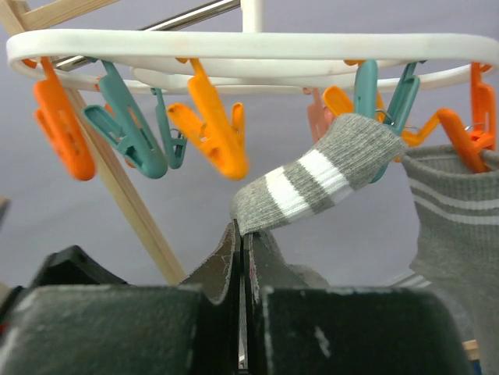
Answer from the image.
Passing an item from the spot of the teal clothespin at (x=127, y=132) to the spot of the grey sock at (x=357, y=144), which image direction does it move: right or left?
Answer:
right
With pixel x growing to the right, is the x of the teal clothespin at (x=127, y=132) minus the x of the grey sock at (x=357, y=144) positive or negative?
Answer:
negative
